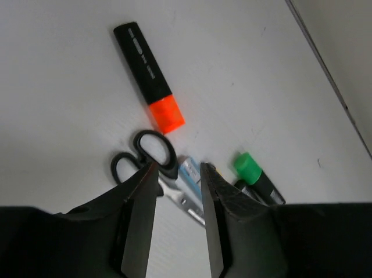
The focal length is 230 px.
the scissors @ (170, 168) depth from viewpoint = 23 cm
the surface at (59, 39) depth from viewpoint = 18 cm
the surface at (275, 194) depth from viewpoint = 30 cm
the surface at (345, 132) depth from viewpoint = 41 cm
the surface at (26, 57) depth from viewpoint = 17 cm
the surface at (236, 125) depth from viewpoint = 28 cm
